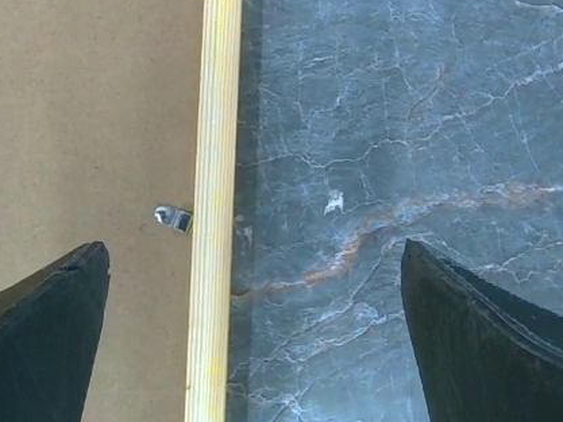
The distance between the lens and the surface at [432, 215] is 249 mm.
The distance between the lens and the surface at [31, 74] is 240 mm.
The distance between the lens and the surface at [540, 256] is 252 mm.
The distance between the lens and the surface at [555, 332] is 90 mm.
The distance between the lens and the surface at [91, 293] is 133 mm.
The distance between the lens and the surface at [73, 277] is 119 mm.
